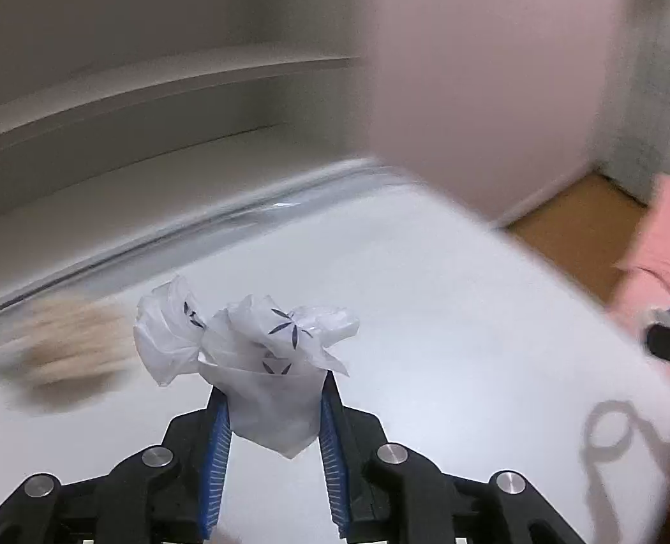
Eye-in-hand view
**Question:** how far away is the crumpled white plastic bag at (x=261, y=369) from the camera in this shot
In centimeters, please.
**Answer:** 12

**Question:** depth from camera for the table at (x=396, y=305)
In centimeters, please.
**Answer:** 27

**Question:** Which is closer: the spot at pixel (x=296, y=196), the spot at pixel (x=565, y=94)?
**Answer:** spot at pixel (x=296, y=196)

